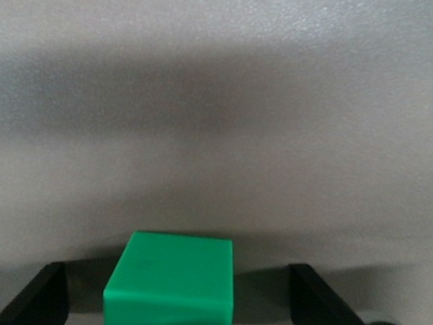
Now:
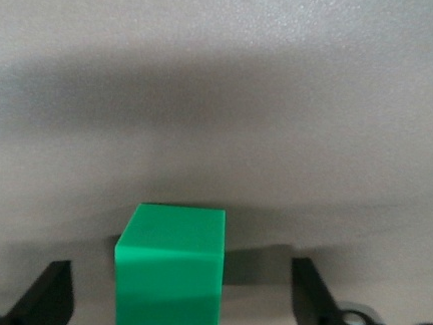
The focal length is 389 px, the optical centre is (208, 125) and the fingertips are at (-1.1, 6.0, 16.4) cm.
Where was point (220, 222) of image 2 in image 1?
[227, 256]
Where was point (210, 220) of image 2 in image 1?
[216, 253]
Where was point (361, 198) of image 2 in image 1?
[373, 215]
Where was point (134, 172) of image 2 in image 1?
[124, 186]
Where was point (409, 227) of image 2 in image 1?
[429, 248]
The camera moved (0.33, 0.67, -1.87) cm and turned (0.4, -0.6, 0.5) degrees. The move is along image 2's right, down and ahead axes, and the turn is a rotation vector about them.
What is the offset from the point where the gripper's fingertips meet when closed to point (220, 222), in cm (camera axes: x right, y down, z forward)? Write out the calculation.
Match in image 1: (227, 256)
Lens distortion: small
Corrected for the turn = (227, 256) rotated by (-0.4, 0.6, -0.5) degrees = (232, 259)
Parallax in y = 259 - 222 = 37 px
Pixels from centre = 259 - 125 = 134 px
Depth = (focal length · move down - pixels from centre · move ahead) / parallax = (389 · 0.67 - 134 · (-1.87)) / 37 = (260.63 - (-250.58)) / 37 = 511.21 / 37 = 13.8 cm
Right of the camera = (x - centre x) · depth / focal length = (220 - 208) · 13.8 / 389 = 0.4 cm
Down from the camera = (y - centre y) · depth / focal length = (222 - 125) · 13.8 / 389 = 3.4 cm
Offset = (right, down, depth) - fingertips = (0.4, 3.4, 13.8) - (-1.1, 6.0, 16.4) = (1.5, -2.6, -2.6) cm
Between the fingers? no
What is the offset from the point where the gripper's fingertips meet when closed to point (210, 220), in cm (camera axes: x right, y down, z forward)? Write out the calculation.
Match in image 1: (216, 253)
Lens distortion: small
Corrected for the turn = (216, 253) rotated by (-0.4, 0.6, -0.5) degrees = (221, 256)
Parallax in y = 256 - 220 = 36 px
Pixels from centre = 256 - 125 = 131 px
Depth = (focal length · move down - pixels from centre · move ahead) / parallax = (389 · 0.67 - 131 · (-1.87)) / 36 = (260.63 - (-244.97)) / 36 = 505.6 / 36 = 14.0 cm
Right of the camera = (x - centre x) · depth / focal length = (210 - 208) · 14.0 / 389 = 0.1 cm
Down from the camera = (y - centre y) · depth / focal length = (220 - 125) · 14.0 / 389 = 3.4 cm
Offset = (right, down, depth) - fingertips = (0.1, 3.4, 14.0) - (-1.1, 6.0, 16.4) = (1.2, -2.6, -2.4) cm
Between the fingers? no
